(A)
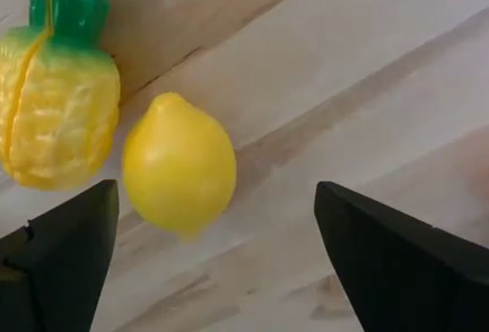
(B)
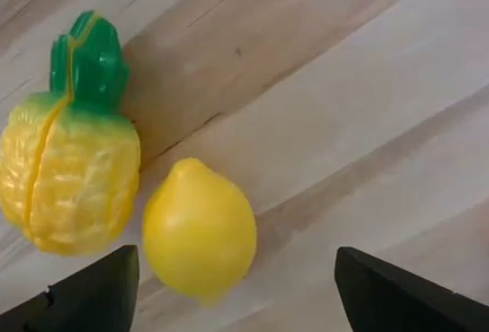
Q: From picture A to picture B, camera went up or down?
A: up
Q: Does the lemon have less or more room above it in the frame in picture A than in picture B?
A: less
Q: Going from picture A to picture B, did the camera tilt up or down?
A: up
